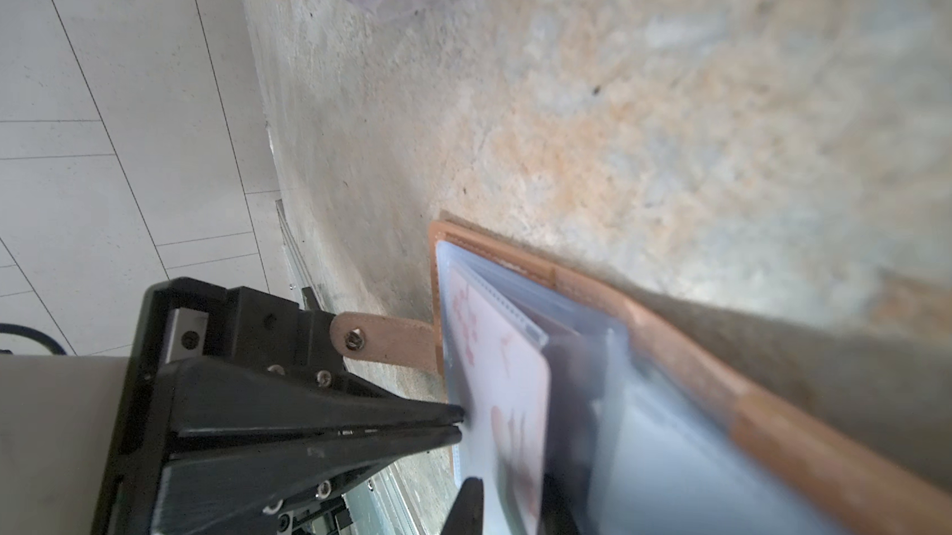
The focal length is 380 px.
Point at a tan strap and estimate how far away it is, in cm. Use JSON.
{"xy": [369, 337], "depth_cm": 15.9}
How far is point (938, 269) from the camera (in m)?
0.037
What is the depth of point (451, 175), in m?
0.113
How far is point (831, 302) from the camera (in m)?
0.044
